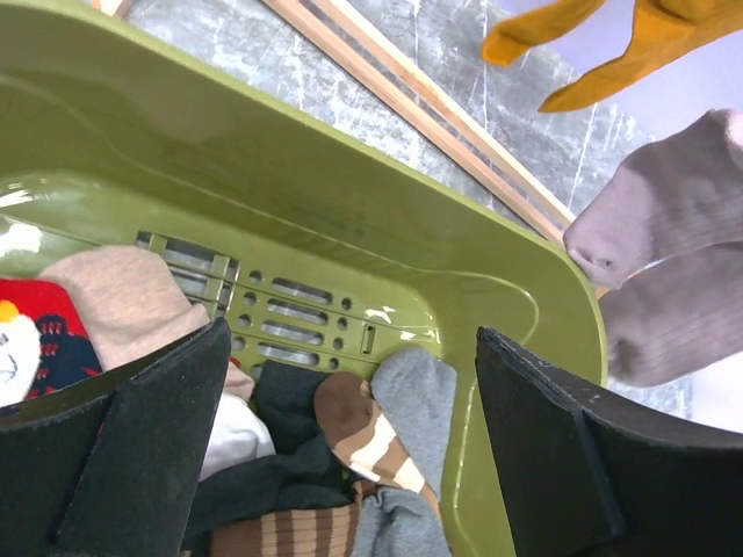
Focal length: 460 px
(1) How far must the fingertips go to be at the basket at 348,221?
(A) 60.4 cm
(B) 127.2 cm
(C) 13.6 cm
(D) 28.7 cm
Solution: (C)
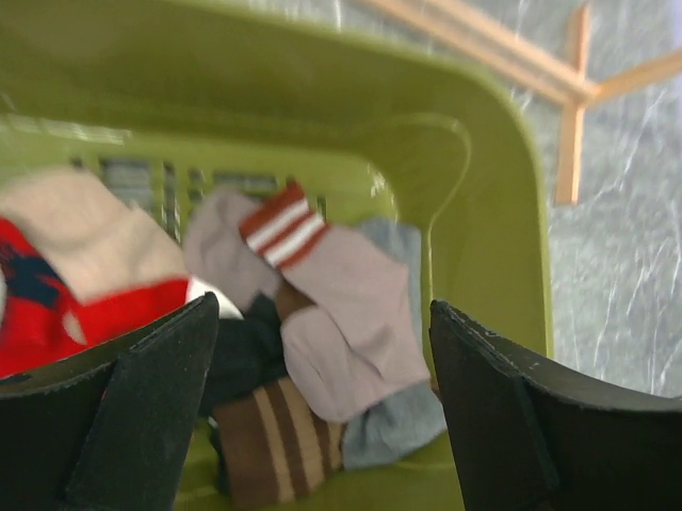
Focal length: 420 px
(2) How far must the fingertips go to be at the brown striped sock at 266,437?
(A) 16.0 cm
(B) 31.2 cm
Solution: (A)
